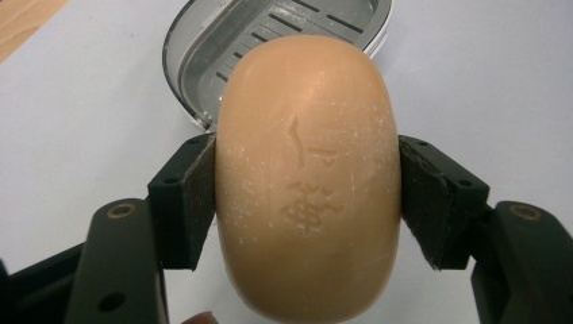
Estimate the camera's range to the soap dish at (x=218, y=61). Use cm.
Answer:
17.1 centimeters
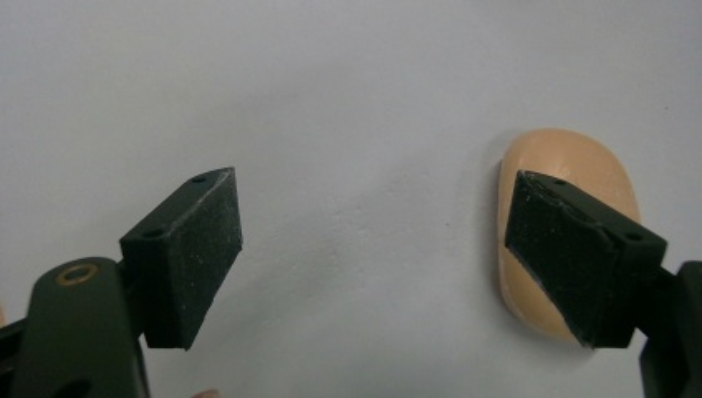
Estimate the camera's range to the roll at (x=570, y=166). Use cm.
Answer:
15.7 centimeters
